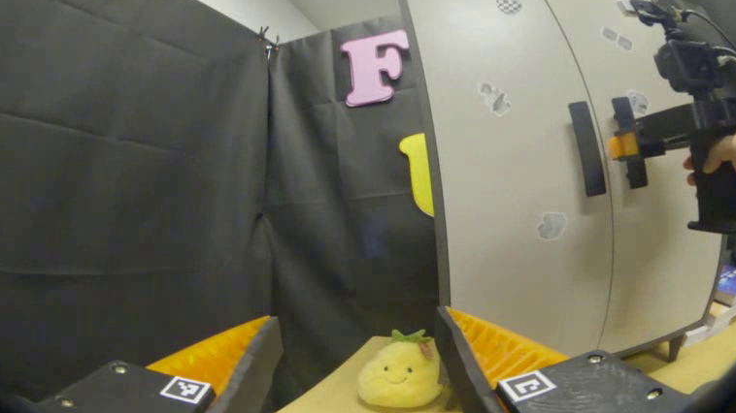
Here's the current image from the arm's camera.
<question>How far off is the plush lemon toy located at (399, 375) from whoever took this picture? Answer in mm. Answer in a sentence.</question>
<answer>From where the picture was taken, the plush lemon toy located at (399, 375) is about 531 mm away.</answer>
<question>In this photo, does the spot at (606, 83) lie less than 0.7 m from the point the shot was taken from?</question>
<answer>yep</answer>
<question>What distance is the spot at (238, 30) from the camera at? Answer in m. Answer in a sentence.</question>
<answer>Measured from the camera, the spot at (238, 30) is 0.994 m away.</answer>
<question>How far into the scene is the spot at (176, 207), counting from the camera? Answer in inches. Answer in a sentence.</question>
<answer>In camera coordinates, the spot at (176, 207) has a depth of 29.1 in.</answer>
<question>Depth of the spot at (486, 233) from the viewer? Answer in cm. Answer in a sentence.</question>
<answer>Measured from the camera, the spot at (486, 233) is 42.9 cm away.</answer>
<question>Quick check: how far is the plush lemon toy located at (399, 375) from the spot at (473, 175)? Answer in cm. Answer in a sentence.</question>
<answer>The straight-line distance between the plush lemon toy located at (399, 375) and the spot at (473, 175) is 45.2 cm.</answer>
